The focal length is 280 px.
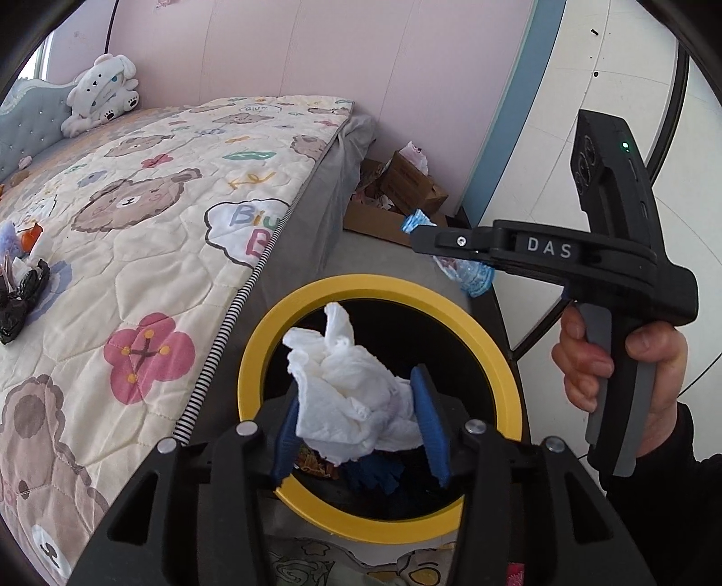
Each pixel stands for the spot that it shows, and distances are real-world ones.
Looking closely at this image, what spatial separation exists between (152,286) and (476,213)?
1.428m

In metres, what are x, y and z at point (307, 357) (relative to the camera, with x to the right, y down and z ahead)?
(-0.020, 0.019, 0.102)

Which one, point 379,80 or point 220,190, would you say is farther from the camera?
point 379,80

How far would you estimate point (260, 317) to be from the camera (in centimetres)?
26.0

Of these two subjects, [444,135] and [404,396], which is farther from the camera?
[444,135]

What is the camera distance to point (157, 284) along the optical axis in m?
0.212

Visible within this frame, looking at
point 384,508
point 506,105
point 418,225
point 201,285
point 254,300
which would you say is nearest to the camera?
point 418,225

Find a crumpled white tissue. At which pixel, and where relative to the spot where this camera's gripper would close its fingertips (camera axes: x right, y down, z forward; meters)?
(357, 392), offset (-0.001, -0.003, -0.031)

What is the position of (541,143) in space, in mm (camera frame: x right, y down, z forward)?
(668, -608, 733)

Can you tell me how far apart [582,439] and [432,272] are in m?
1.009

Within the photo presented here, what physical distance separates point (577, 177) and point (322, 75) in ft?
5.165

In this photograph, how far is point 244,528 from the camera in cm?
3.9

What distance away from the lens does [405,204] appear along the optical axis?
1.329 meters

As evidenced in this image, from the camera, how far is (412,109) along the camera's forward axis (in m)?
1.208

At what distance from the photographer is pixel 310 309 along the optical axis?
0.925 ft

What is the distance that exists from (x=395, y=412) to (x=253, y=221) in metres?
0.293

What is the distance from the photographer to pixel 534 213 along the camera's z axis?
0.784 meters

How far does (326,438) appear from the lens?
9.1 cm
